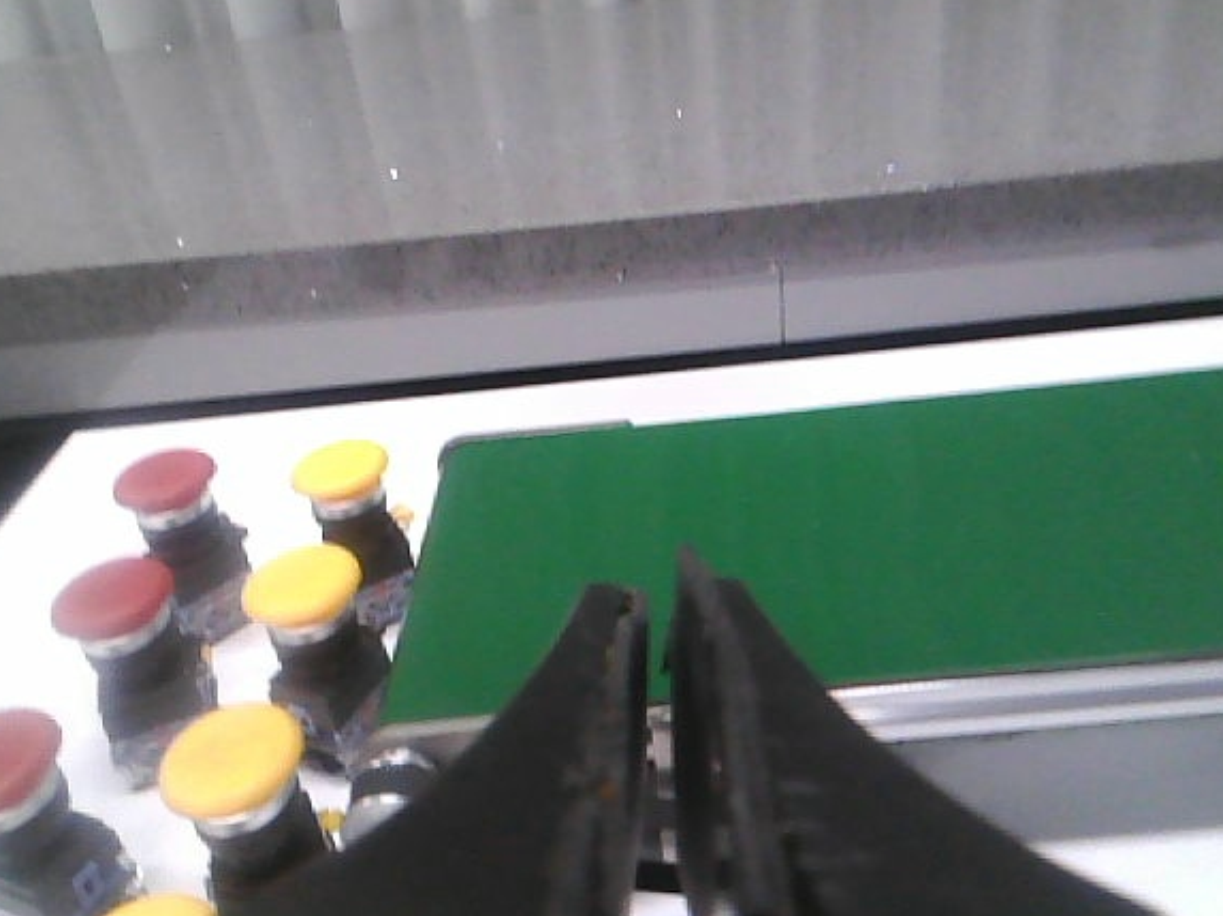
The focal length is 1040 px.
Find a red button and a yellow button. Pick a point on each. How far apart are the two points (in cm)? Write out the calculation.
Red button: pixel (16, 744), depth ≈ 30.0 cm
Yellow button: pixel (229, 765), depth ≈ 28.9 cm
Difference across the image ≈ 6.5 cm
Depth difference = 30.0 − 28.9 = 1.1 cm
Total distance = √(difference across the image² + depth difference²) = √(6.5² + 1.1²) = 6.6 cm
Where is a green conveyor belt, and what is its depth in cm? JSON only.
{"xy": [1134, 519], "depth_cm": 34.7}
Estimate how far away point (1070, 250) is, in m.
0.582
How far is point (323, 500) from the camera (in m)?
0.405
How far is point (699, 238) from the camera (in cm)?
56.6
